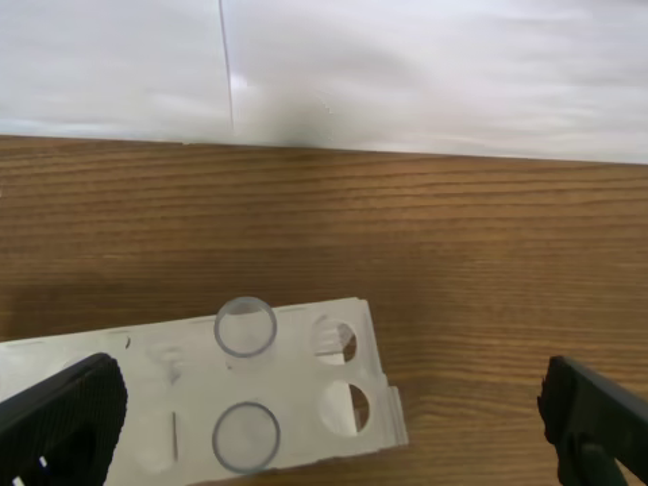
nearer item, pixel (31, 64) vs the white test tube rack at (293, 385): the white test tube rack at (293, 385)
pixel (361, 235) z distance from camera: 286 millimetres
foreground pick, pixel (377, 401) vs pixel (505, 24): pixel (377, 401)
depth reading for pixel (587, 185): 324 millimetres
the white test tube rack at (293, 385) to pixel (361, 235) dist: 146 millimetres
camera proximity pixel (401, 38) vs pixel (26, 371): pixel (26, 371)
